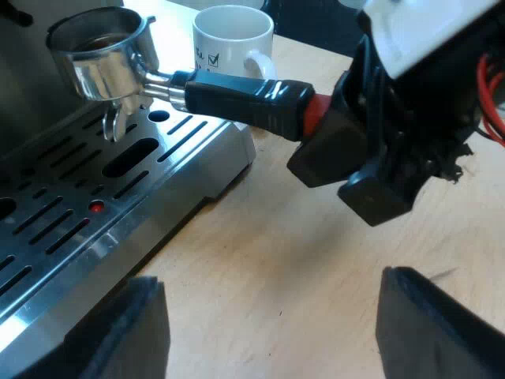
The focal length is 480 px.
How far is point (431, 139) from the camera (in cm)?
20.4
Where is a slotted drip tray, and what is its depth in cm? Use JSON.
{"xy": [76, 183], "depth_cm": 35.5}
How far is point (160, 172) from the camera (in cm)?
36.7
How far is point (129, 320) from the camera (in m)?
0.092
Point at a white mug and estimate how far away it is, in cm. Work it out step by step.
Location: (229, 53)
Edges: (194, 42), (272, 42)
Apparent size = 272 − 194 = 78 px
Physical size ≈ 7.7 cm
Depth = focal length × physical size ÷ apparent size = 480 × 7.7 ÷ 78 = 47.4 cm
